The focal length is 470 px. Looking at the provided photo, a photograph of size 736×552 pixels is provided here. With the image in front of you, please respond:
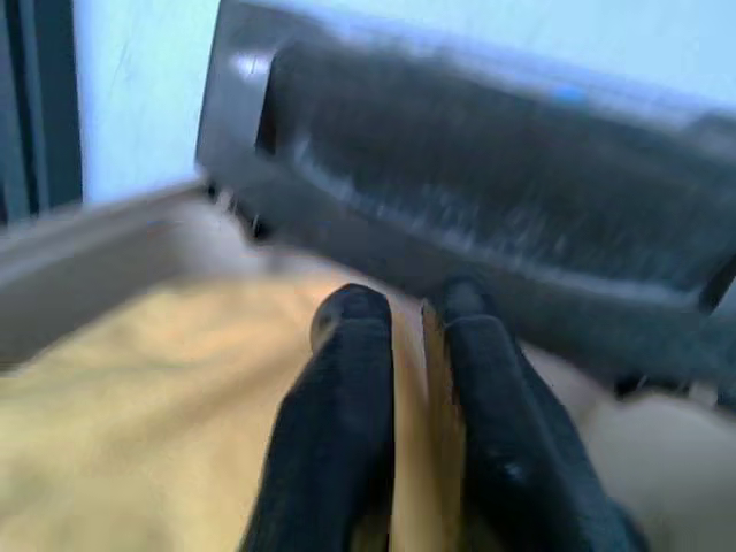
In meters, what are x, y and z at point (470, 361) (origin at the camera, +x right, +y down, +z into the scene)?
(0.015, 0.014, 0.066)

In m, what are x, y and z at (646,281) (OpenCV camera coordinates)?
(0.171, 0.010, 0.283)

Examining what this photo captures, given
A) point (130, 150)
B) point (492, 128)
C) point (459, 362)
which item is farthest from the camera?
point (130, 150)

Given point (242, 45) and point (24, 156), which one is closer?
point (242, 45)

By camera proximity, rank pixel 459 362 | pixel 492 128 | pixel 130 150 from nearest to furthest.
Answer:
1. pixel 459 362
2. pixel 492 128
3. pixel 130 150

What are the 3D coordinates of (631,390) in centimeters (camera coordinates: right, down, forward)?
(17.4, 8.2, 30.4)

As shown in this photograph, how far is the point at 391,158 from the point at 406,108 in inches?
1.32

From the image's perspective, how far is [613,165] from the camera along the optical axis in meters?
0.270

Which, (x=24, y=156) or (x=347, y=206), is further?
(x=24, y=156)

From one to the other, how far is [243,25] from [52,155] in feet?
1.662

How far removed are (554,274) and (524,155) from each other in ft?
0.258

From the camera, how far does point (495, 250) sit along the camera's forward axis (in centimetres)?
31.2

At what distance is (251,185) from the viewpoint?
1.160 ft

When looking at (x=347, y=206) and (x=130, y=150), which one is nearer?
(x=347, y=206)

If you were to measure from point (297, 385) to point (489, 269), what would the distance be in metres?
0.269

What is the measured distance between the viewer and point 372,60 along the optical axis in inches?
11.72

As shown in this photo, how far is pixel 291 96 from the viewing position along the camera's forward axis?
32.3 cm

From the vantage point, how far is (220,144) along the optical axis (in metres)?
0.349

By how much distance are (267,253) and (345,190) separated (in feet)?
0.285

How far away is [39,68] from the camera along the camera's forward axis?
0.610 m

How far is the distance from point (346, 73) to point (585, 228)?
18.2 centimetres

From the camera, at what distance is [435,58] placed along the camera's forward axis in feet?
0.948

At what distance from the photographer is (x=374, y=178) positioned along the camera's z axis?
326 mm
